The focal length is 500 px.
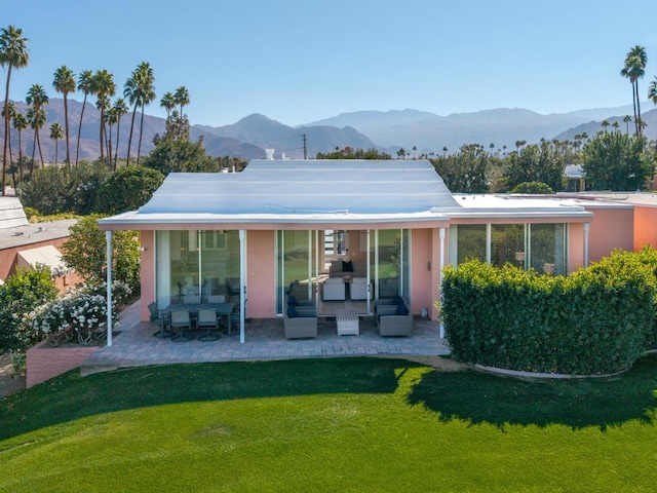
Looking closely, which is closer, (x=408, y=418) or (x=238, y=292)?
(x=408, y=418)

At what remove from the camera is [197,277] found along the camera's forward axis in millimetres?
14922

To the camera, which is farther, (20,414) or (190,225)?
(190,225)

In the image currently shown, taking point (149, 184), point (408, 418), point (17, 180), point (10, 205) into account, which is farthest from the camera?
point (17, 180)

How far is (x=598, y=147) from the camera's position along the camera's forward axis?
50.5m

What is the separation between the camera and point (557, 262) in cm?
1555

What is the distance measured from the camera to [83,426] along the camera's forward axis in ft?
28.9

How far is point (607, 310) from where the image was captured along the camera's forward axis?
9969 millimetres

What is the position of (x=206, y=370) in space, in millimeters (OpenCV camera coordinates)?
(-2725, 2771, 11125)

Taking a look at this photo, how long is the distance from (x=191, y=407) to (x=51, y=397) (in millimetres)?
3464

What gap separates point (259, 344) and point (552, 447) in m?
7.49

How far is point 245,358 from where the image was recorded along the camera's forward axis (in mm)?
11828

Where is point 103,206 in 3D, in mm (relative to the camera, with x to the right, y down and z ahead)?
(-18006, -3158, 39688)

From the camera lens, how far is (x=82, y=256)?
17.6 m

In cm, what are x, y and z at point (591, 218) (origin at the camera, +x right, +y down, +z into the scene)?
(794, -85, 1497)

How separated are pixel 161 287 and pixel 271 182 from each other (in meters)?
5.17

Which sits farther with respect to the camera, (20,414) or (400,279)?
(400,279)

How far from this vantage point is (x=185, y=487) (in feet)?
22.4

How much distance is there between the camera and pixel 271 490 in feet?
22.1

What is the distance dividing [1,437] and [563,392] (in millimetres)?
10456

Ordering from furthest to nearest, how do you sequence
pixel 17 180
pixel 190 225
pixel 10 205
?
pixel 17 180
pixel 10 205
pixel 190 225

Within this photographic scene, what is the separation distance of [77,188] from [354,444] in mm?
47455

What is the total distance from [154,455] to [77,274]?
1389 cm
